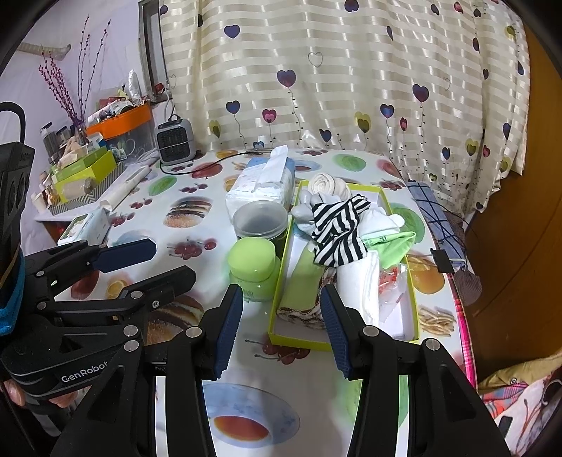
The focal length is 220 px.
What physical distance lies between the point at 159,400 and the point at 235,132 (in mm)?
730

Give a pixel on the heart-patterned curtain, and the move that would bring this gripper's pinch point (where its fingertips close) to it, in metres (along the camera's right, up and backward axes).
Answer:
(351, 70), offset (0.221, 0.543, -0.364)

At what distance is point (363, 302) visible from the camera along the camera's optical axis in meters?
0.189

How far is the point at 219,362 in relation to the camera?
71mm

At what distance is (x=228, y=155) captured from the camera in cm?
58.2

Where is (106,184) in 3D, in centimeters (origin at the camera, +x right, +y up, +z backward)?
(-58.4, 17.3, -54.3)

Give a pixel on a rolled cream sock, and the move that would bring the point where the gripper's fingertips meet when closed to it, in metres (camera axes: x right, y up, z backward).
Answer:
(327, 185), offset (0.065, 0.107, -0.161)

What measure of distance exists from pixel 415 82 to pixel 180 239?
0.811 meters

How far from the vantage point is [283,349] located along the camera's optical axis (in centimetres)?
20.3

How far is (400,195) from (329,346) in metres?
0.343

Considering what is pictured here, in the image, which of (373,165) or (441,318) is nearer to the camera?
(441,318)

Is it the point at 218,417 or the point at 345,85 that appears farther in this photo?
the point at 345,85

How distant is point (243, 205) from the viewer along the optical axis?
286 mm

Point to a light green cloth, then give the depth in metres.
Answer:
(393,248), 0.232 metres

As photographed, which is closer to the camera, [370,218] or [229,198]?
[370,218]

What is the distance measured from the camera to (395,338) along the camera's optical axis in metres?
0.194

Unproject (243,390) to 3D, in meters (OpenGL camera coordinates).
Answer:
(-0.035, -0.150, -0.170)

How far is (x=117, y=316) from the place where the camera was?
0.081m

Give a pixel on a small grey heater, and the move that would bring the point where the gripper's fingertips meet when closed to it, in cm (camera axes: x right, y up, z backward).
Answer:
(175, 141), offset (-30.4, 31.1, -40.3)

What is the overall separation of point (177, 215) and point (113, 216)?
0.201 m

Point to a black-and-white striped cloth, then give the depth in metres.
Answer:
[337,232], 0.219 metres

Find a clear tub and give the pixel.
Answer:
(260, 220)

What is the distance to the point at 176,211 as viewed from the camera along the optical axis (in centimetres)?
39.5
